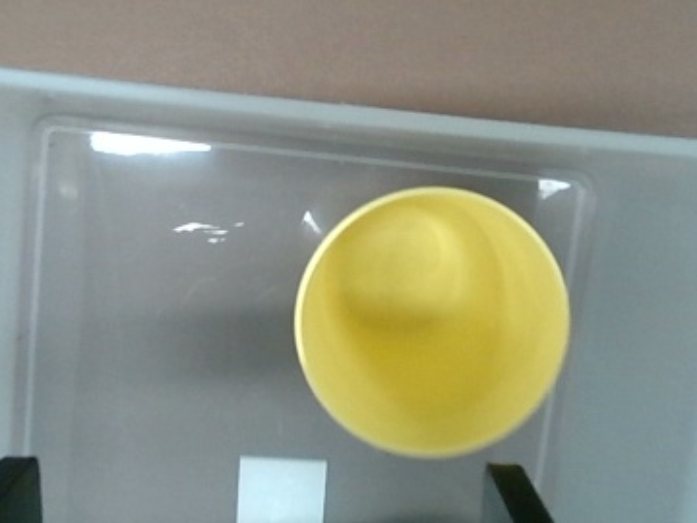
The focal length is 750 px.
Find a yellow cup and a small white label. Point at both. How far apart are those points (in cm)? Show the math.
Yellow cup: pixel (432, 299), depth ≈ 28.8 cm
Small white label: pixel (281, 492), depth ≈ 30.7 cm
Difference across the image ≈ 10.0 cm
Depth difference = 30.7 - 28.8 = 1.9 cm
Straight-line distance = √(difference across the image² + depth difference²) = √(10.0² + 1.9²) = 10.2 cm
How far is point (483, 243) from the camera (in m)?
0.260
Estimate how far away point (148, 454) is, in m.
0.305
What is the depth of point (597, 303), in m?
0.293
